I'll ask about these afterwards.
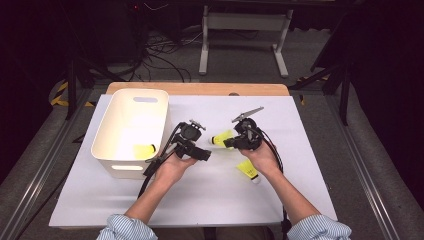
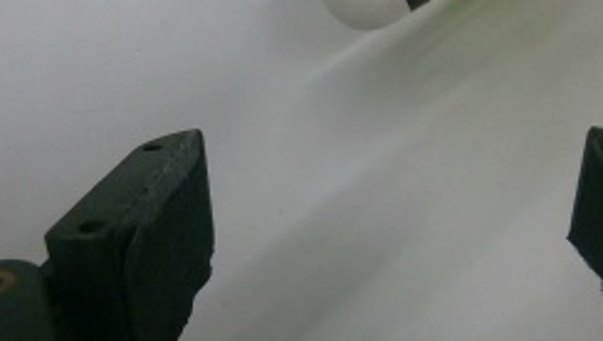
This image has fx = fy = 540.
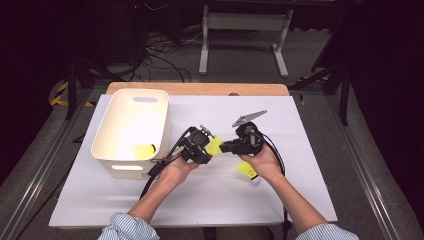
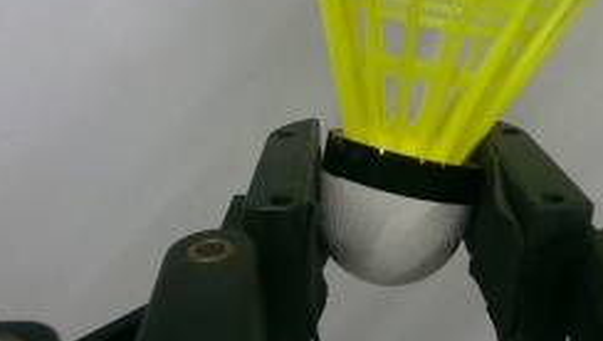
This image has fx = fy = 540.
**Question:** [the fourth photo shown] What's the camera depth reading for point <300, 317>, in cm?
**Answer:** About 8 cm.

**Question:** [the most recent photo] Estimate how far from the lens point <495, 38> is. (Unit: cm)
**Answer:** Looks like 8 cm.

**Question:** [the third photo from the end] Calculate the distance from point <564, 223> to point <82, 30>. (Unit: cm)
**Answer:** approx 16 cm

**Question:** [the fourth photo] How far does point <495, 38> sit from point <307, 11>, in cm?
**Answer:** They're about 10 cm apart.

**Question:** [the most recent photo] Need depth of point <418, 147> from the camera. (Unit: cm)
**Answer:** Around 9 cm.

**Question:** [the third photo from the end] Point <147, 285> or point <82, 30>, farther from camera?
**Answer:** The farther one is point <82, 30>.

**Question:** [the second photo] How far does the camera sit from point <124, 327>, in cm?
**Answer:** The depth is 8 cm.

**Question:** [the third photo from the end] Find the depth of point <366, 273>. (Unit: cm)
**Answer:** I'd estimate 16 cm.

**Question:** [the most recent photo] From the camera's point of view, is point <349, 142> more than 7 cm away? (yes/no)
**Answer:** yes

